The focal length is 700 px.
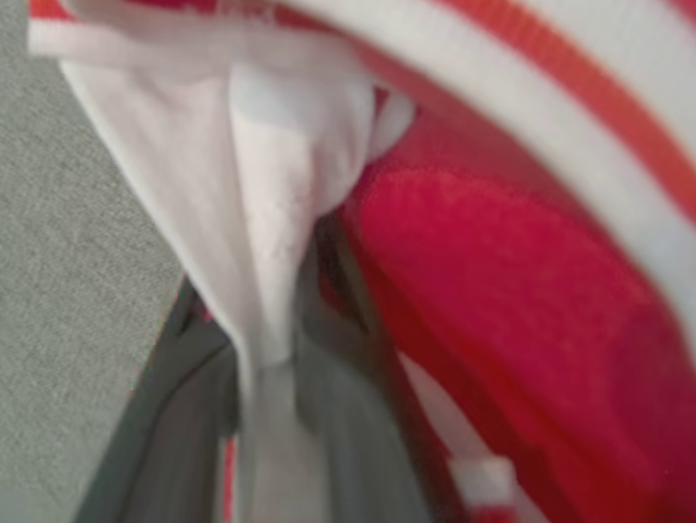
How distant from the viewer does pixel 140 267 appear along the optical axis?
0.152 metres

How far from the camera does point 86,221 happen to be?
0.524ft

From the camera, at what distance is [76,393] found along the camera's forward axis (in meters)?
0.162

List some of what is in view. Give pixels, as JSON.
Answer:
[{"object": "garment", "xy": [613, 92]}]

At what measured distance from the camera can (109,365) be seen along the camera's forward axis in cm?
15.7

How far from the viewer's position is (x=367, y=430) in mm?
70

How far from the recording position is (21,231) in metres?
0.171

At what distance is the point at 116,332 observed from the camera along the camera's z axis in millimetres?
156
